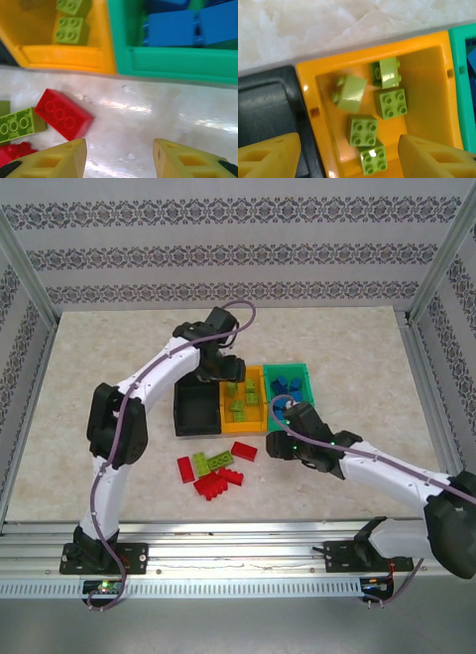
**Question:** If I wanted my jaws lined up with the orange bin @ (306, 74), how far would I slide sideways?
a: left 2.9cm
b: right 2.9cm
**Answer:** a

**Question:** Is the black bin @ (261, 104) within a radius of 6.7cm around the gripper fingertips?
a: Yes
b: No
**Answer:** b

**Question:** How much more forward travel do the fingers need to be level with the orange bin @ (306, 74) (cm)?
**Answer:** 2.5cm

